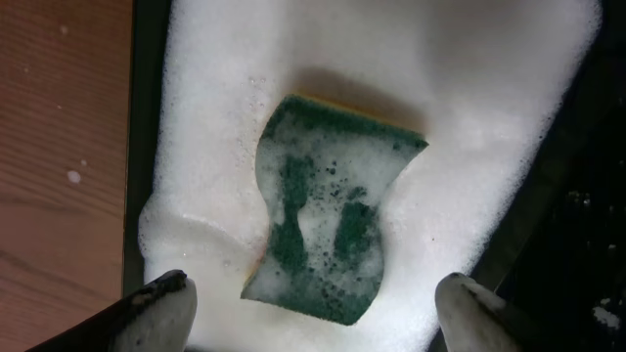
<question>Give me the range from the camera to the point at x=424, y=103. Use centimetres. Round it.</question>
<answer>14</answer>
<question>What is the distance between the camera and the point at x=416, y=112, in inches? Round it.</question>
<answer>6</answer>
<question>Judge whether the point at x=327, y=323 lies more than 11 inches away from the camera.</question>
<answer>no</answer>
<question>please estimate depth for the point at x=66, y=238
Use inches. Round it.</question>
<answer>8</answer>
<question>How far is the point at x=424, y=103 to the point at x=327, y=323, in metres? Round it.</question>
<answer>0.13</answer>
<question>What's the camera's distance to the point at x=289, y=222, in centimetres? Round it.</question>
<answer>16</answer>
